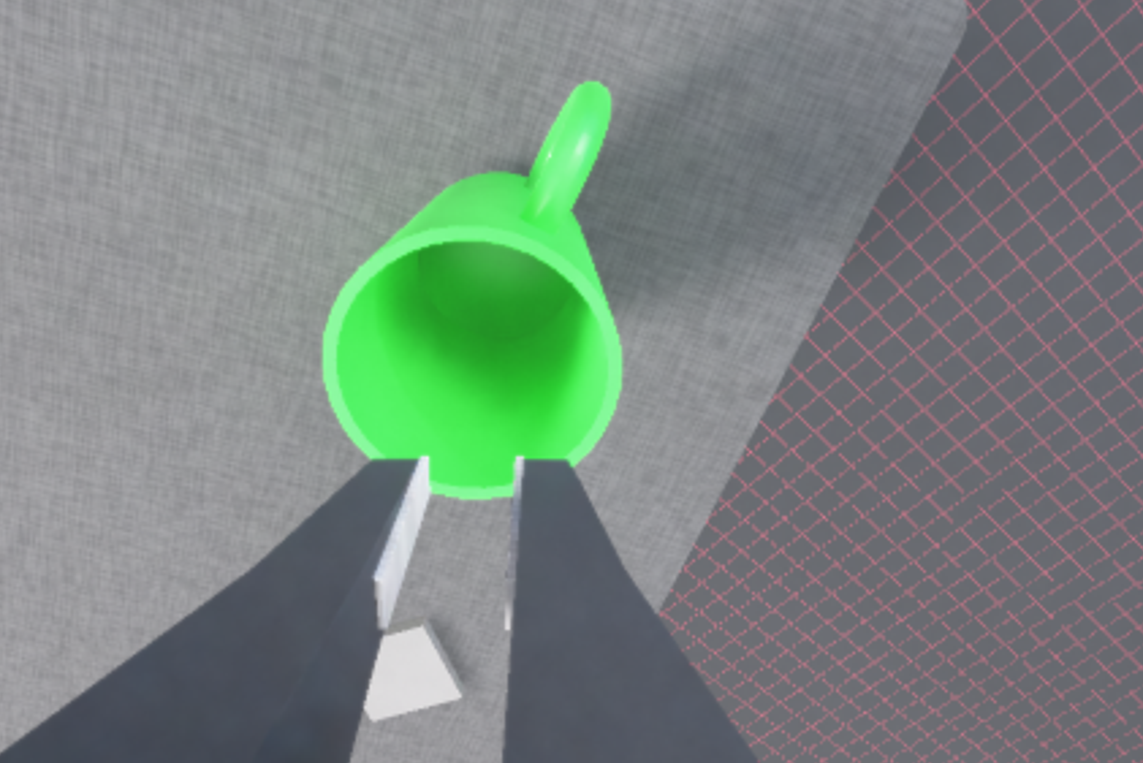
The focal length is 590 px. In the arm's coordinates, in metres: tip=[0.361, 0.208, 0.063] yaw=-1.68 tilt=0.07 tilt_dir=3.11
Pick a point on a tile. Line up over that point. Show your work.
Tile: at (411, 672)
Where the gripper would land: (510, 253)
Offset right in the picture ≈ -0.051 m
Offset up in the picture ≈ -0.216 m
Picture right, in the arm's axes = (cos(yaw), sin(yaw)) = (cos(-1.68), sin(-1.68)) = (-0.109, -0.994)
Picture up, in the arm's axes = (-sin(yaw), cos(yaw)) = (0.994, -0.109)
Move = offset right * picture right + offset up * picture up = -0.051 * (-0.109, -0.994) + (-0.216) * (0.994, -0.109) = (-0.209, 0.074) m
New position = tip + move = (0.361, 0.208) + (-0.209, 0.074) = (0.152, 0.282) m
Length of the move = sqrt((-0.209)^2 + 0.074^2) = 0.222 m
Lined up before the move (within 0.02 m)? 0.222 >= 0.02, so no
